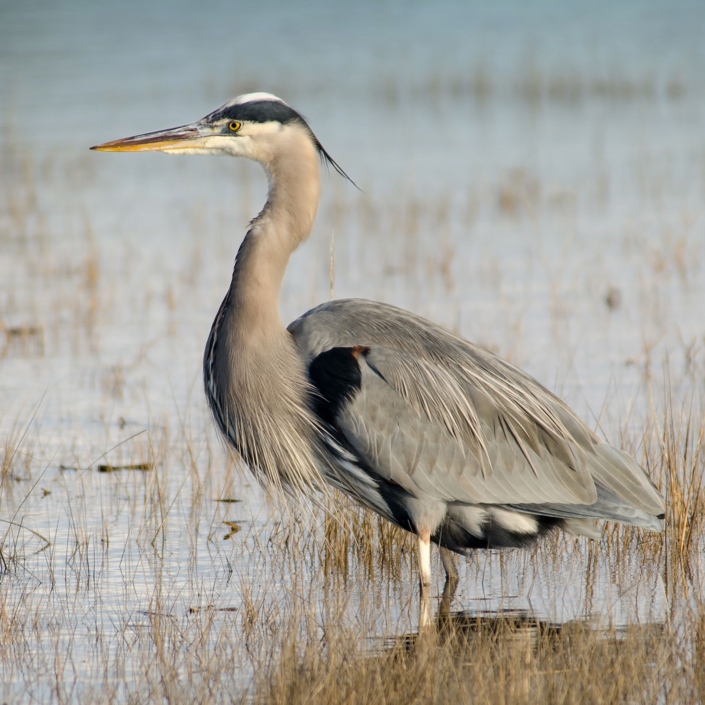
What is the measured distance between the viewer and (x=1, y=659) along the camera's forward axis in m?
8.74

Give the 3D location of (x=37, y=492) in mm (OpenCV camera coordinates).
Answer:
(-1731, 773, 12844)

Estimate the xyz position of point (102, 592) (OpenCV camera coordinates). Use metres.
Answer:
(-1.10, 1.05, 10.26)

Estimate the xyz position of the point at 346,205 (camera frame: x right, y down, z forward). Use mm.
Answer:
(-77, -1808, 28656)

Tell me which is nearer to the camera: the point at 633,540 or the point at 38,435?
the point at 633,540

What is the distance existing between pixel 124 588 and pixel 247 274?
1548 mm

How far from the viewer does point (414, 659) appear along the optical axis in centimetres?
855

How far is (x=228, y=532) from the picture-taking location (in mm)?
11906

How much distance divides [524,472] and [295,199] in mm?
1749

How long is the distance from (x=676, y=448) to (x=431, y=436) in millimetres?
1904

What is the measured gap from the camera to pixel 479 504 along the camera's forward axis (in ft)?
34.3

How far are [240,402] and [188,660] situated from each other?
7.26 ft

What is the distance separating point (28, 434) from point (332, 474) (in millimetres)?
4000

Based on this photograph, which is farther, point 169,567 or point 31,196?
point 31,196

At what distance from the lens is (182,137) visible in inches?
437

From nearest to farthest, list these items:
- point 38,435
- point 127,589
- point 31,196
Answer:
1. point 127,589
2. point 38,435
3. point 31,196

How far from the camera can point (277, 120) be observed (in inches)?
436

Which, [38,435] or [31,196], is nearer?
[38,435]

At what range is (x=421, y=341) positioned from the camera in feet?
35.0

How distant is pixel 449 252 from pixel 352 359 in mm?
12435

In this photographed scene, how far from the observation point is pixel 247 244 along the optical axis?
10.9 metres

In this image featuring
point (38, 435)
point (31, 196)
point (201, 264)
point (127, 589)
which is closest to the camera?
point (127, 589)

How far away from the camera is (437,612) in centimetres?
1002
